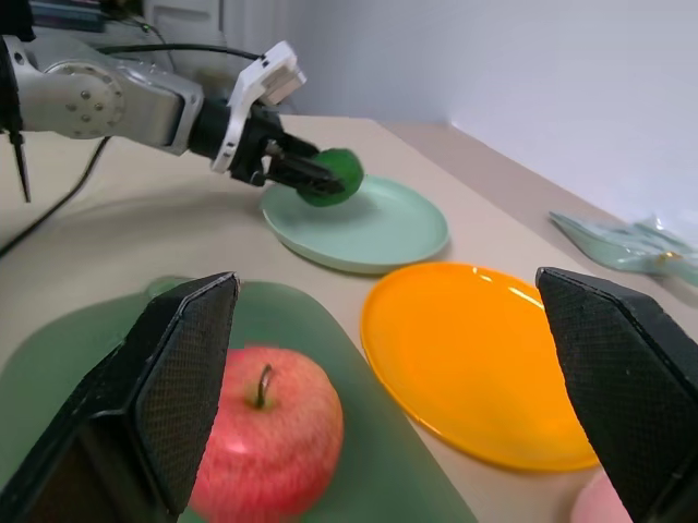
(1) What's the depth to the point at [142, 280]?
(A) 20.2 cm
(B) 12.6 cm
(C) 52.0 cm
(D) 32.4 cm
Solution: (D) 32.4 cm
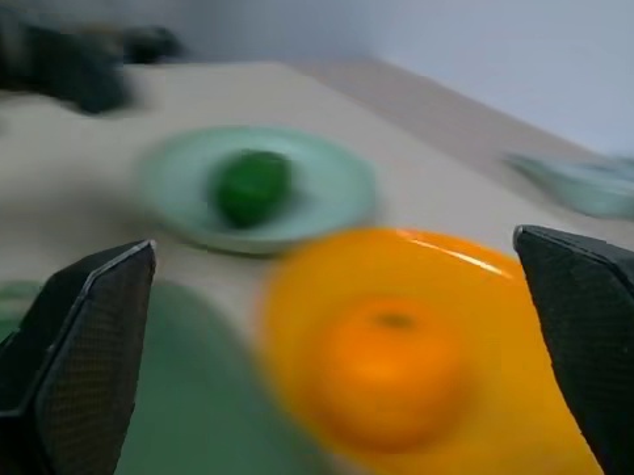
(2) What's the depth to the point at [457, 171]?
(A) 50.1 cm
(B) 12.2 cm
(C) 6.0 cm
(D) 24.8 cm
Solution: (A) 50.1 cm
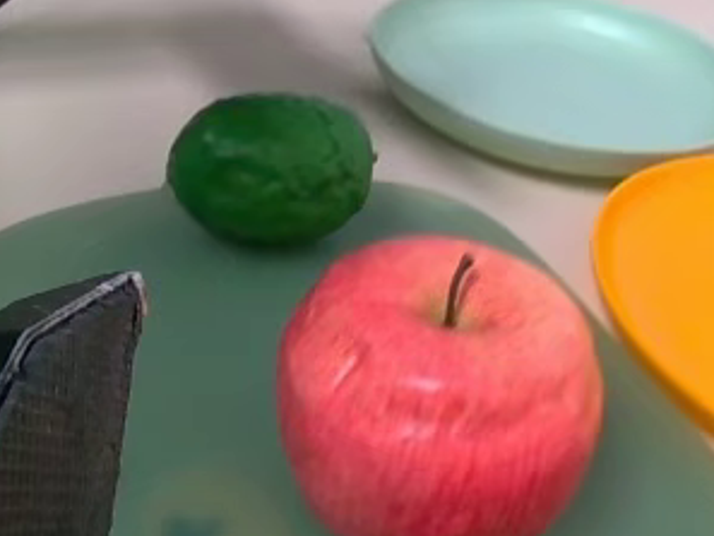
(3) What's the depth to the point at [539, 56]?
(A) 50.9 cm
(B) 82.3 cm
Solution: (A) 50.9 cm
